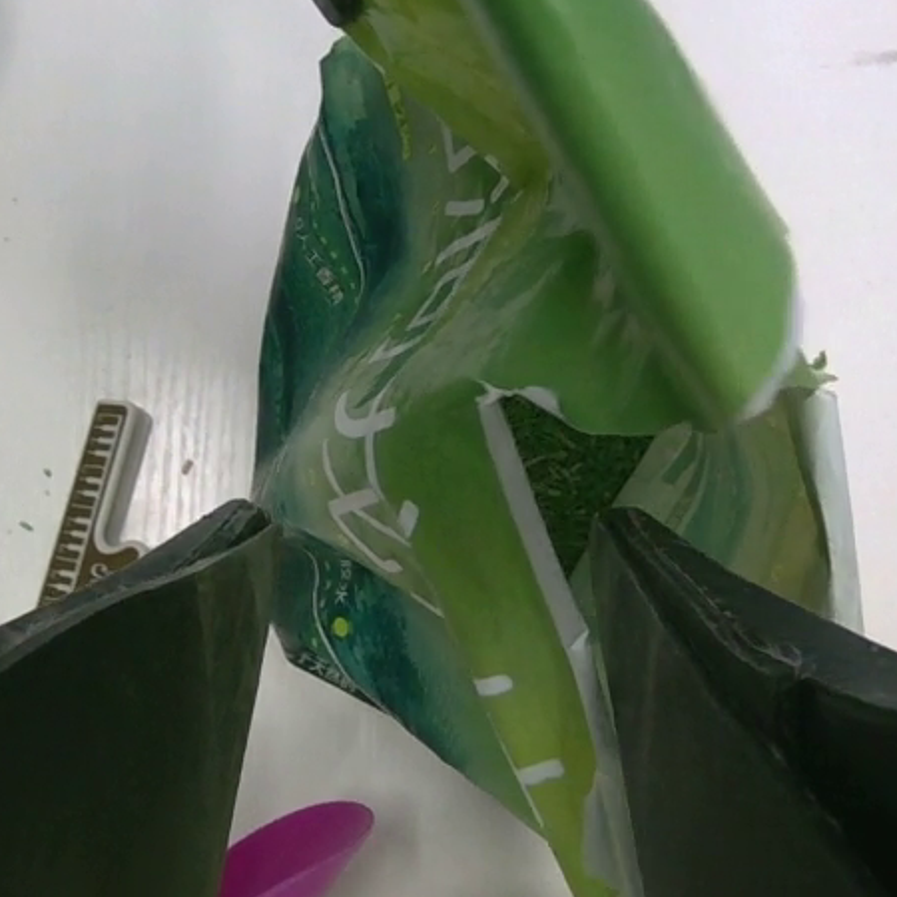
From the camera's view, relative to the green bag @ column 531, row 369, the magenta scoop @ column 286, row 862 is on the left.
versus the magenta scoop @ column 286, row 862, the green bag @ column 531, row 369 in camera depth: closer
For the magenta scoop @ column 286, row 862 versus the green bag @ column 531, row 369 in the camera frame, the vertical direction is down.
